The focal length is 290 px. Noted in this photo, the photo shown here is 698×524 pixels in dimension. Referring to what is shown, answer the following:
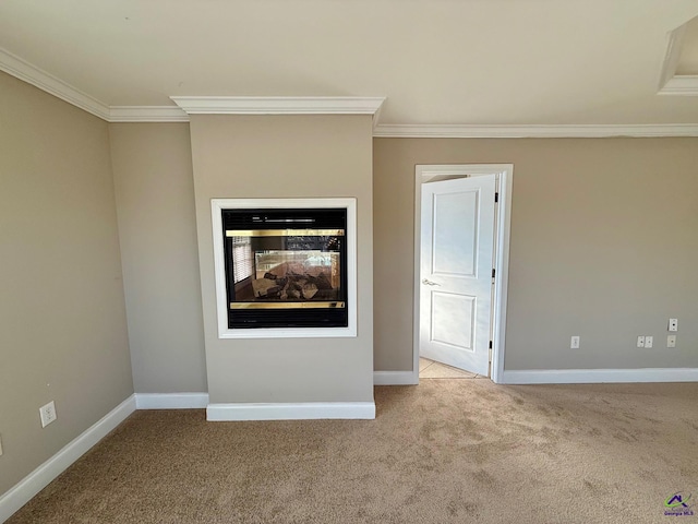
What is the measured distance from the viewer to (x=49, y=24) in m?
1.32

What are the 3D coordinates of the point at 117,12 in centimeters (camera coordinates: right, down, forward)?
(-100, -107, 127)

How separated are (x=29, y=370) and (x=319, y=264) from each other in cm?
176

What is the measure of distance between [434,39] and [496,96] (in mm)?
801

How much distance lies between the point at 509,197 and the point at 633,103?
975mm

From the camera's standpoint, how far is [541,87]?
1.90 metres

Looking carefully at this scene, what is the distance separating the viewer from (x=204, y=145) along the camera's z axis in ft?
6.81

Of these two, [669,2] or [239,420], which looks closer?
[669,2]

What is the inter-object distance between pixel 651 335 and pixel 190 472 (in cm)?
396

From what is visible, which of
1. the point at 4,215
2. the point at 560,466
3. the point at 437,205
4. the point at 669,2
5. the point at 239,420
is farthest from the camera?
the point at 437,205

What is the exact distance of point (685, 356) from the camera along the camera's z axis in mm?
2752

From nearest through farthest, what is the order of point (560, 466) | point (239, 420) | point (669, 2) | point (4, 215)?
point (669, 2) < point (4, 215) < point (560, 466) < point (239, 420)

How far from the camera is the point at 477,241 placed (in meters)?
2.85

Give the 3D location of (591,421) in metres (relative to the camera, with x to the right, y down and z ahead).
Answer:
(1.83, 1.20, 2.21)

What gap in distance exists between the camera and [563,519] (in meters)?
1.48

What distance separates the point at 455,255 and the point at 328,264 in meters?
1.49

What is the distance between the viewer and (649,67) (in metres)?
1.71

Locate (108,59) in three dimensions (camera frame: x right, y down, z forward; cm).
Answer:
(-130, -110, 159)

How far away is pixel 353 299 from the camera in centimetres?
220

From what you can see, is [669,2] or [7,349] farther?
[7,349]

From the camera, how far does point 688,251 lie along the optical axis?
266 cm

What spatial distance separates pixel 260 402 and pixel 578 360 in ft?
9.55

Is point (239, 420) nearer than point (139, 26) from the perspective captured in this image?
No
